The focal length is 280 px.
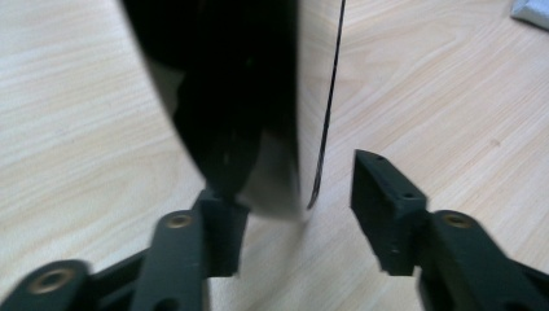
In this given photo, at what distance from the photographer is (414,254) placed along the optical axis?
0.243 ft

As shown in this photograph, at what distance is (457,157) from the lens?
171 mm

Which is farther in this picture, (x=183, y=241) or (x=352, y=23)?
(x=352, y=23)

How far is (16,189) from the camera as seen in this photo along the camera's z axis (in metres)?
0.135

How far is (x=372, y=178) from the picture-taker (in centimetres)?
8.4

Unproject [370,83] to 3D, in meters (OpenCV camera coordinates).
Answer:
(0.068, -0.051, 0.199)

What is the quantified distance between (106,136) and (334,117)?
13.4 cm

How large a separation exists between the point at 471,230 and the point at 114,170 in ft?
0.499

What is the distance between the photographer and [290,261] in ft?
0.424

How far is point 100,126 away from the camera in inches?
6.23

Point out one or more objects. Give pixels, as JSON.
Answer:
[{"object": "tray", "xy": [227, 97]}]

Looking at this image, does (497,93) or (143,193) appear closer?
(143,193)

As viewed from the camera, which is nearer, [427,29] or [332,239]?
[332,239]

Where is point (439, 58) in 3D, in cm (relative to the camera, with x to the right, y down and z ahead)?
(13.1, -7.7, 22.2)

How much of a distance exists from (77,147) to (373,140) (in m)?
0.168

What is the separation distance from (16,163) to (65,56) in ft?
0.270

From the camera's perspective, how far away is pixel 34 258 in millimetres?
120

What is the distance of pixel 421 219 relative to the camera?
0.234ft
